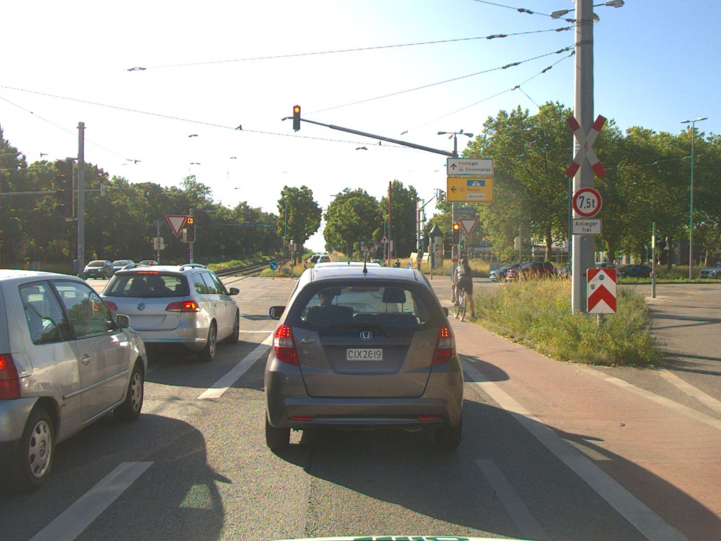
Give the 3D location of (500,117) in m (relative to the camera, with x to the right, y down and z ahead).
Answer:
(15.20, -15.86, 78.71)

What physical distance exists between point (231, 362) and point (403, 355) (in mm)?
6475

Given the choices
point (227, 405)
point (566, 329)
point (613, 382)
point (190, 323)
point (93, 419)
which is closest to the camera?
point (93, 419)

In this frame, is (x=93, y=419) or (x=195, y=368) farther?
(x=195, y=368)

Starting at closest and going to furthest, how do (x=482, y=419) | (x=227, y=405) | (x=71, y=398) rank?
(x=71, y=398)
(x=482, y=419)
(x=227, y=405)

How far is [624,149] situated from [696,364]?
72.2m

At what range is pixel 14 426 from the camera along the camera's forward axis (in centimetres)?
462

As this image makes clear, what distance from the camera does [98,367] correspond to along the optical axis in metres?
6.03

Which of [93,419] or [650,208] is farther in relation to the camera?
[650,208]

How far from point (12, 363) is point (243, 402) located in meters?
3.72

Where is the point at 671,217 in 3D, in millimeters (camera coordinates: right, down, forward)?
(33264, -5366, 77209)

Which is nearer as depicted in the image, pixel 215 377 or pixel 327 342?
pixel 327 342

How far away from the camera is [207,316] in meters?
11.3

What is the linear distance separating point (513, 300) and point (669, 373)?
818 centimetres

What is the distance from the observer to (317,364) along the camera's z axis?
579 cm

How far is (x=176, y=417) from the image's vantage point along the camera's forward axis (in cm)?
737

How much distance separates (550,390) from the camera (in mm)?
9235

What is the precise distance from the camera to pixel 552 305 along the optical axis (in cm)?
1618

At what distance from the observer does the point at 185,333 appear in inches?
428

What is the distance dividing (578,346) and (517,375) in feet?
9.17

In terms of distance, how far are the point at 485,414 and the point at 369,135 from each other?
21.5 metres

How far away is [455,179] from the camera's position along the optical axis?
2992 cm

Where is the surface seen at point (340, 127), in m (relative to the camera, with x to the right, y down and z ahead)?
(-0.75, -5.19, 27.78)
